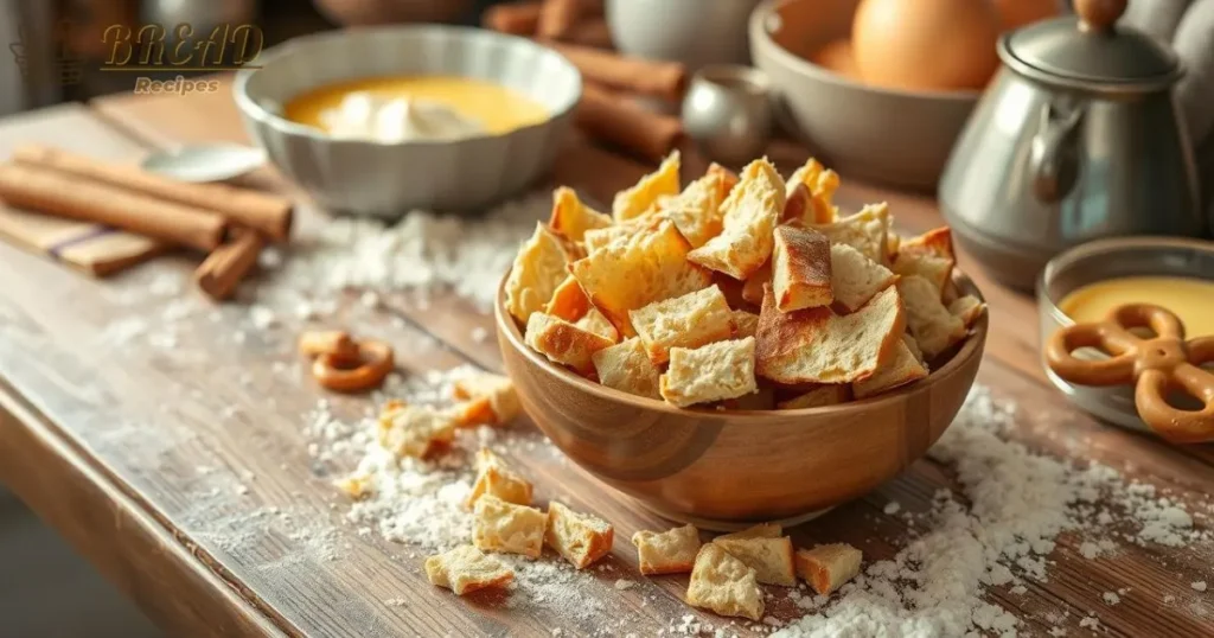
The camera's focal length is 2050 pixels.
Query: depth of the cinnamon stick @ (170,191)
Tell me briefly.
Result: The scene depth at the cinnamon stick @ (170,191) is 1.012 meters.
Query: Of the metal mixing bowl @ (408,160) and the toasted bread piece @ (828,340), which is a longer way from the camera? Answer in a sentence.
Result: Comparing the metal mixing bowl @ (408,160) with the toasted bread piece @ (828,340), the object at greater depth is the metal mixing bowl.
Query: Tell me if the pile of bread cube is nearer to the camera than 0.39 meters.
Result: no
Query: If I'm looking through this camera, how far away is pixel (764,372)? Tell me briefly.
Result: Pixel (764,372) has a depth from the camera of 0.725 meters.
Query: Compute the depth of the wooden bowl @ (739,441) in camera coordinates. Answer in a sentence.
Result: In this image, the depth of the wooden bowl @ (739,441) is roughly 0.721 meters.
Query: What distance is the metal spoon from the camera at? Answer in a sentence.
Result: The metal spoon has a depth from the camera of 1.067 meters.
